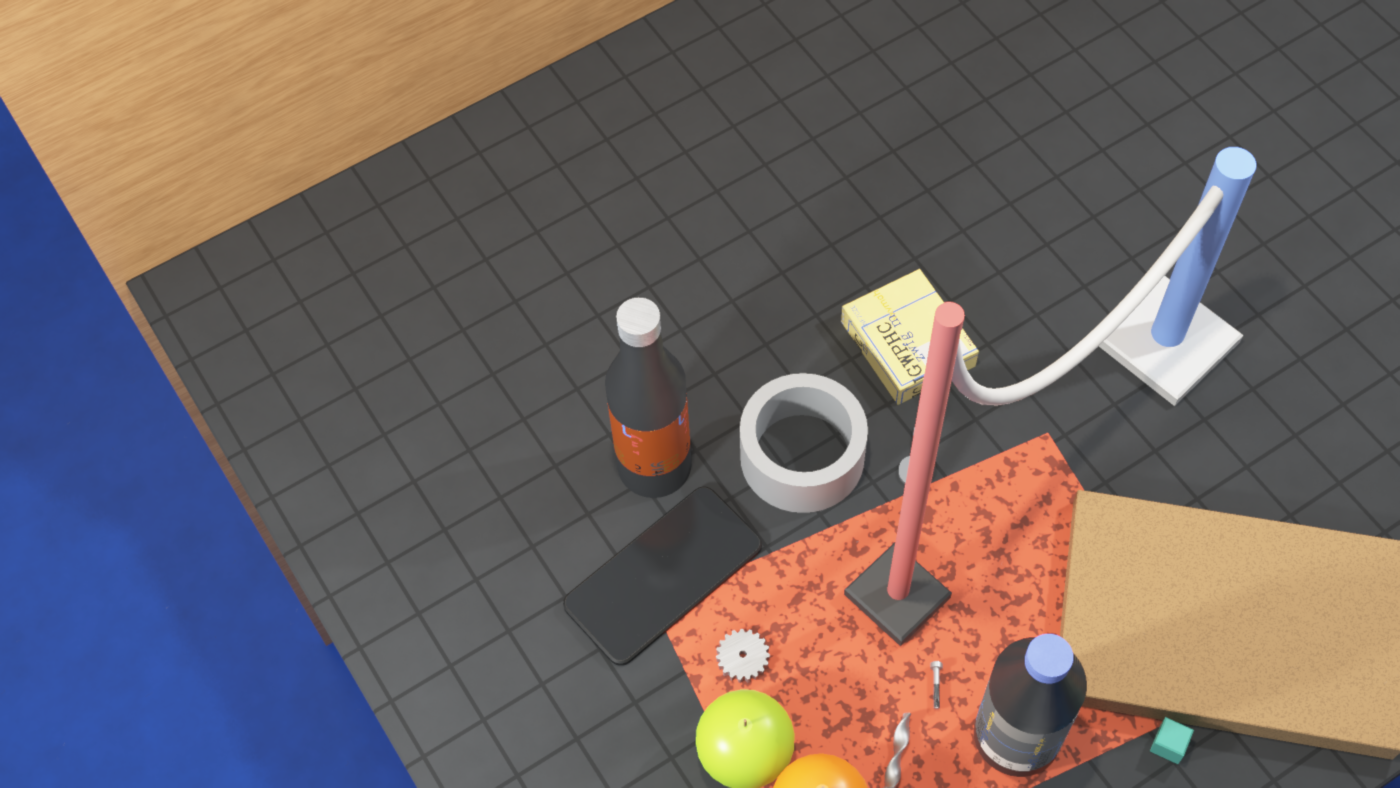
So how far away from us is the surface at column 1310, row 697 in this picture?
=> About 1.3 metres.
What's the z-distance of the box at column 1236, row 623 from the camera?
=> About 1.3 metres.
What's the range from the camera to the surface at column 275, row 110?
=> About 1.5 metres.
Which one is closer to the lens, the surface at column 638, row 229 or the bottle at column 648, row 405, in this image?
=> The bottle at column 648, row 405.
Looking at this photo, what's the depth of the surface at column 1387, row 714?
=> About 1.3 metres.
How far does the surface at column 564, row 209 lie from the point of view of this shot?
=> About 1.6 metres.
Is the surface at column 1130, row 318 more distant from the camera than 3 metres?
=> No.
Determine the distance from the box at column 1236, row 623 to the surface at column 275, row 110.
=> About 0.9 metres.
